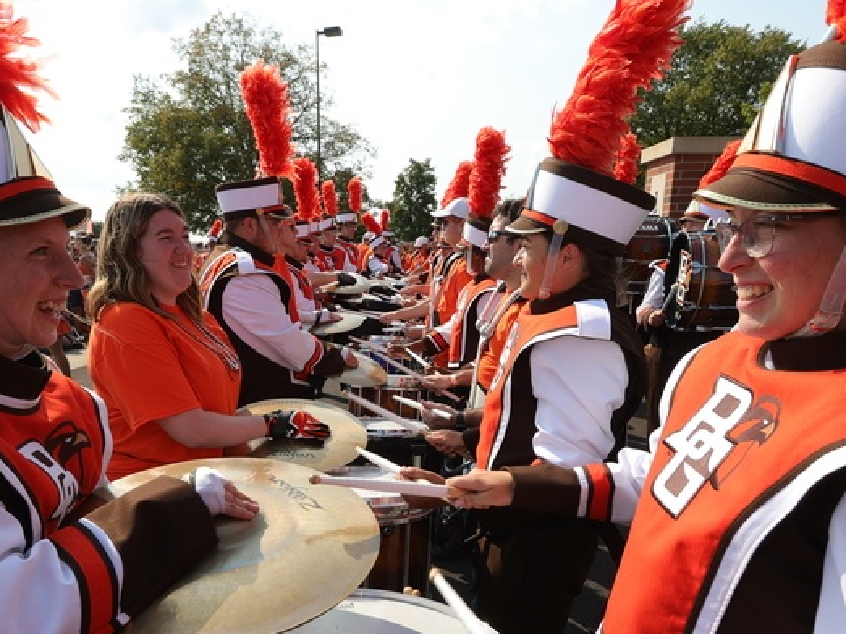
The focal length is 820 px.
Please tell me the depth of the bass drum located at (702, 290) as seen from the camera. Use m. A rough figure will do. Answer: 3.4
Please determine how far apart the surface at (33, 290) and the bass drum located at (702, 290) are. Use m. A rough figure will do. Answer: 3.0
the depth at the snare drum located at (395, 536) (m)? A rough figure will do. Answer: 1.7
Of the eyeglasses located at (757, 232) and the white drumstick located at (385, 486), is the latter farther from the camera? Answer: Yes
